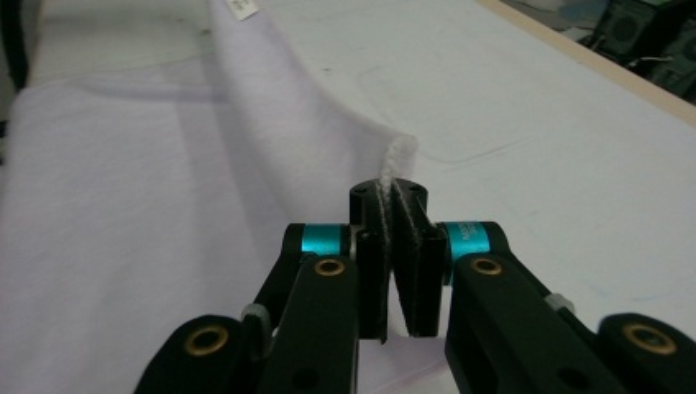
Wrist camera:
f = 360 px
Seen from the camera, the surface at [598, 224] lies at a depth of 9.0 inches.
From the viewpoint of this photo, the surface at [297, 289] is 2.5 inches away.
Between the surface at [659, 17] and the surface at [58, 160], the more distant from the lens is the surface at [659, 17].
Along the camera's viewing axis, the surface at [575, 217] is 9.2 inches out.
The distance from the camera to the surface at [690, 189] comes out to 9.9 inches.
The range from the camera to the surface at [667, 82] is 51.7 inches.
